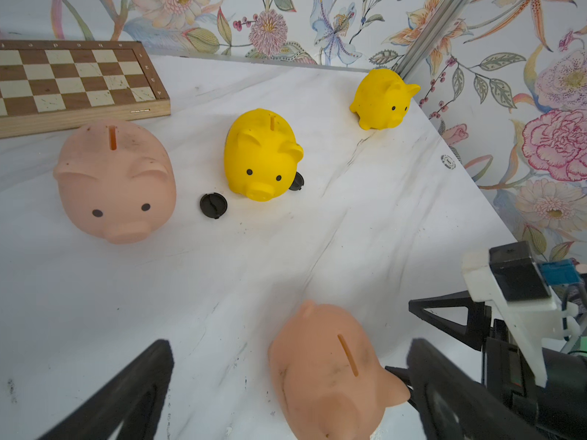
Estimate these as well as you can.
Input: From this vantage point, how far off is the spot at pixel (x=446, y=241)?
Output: approximately 47.8 centimetres
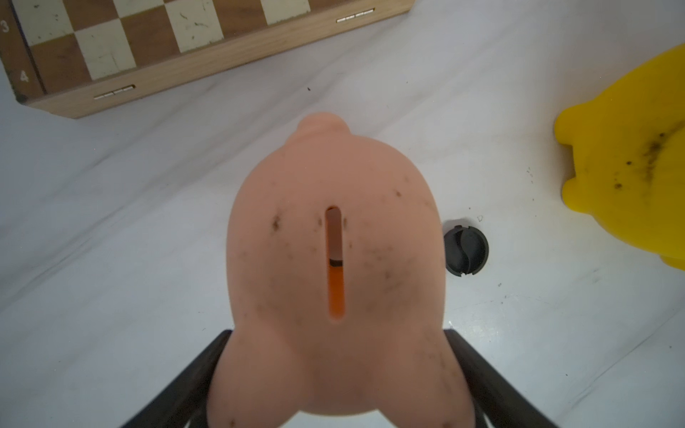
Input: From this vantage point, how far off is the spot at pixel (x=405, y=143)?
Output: approximately 17.3 centimetres
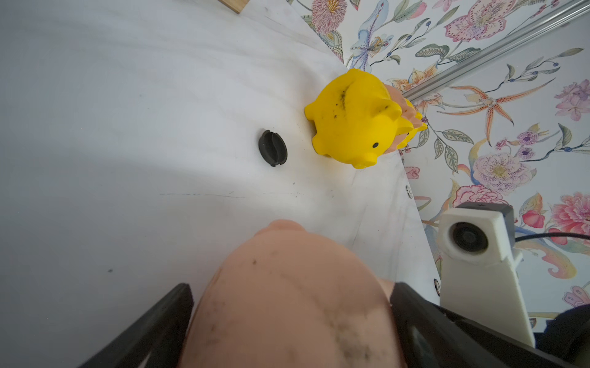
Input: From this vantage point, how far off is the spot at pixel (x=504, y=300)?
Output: approximately 12.6 centimetres
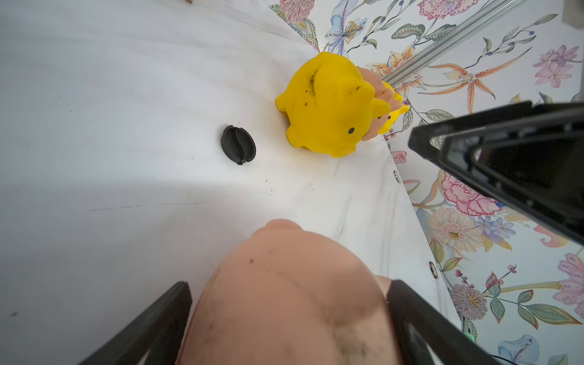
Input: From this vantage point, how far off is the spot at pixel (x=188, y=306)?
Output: approximately 9.5 centimetres
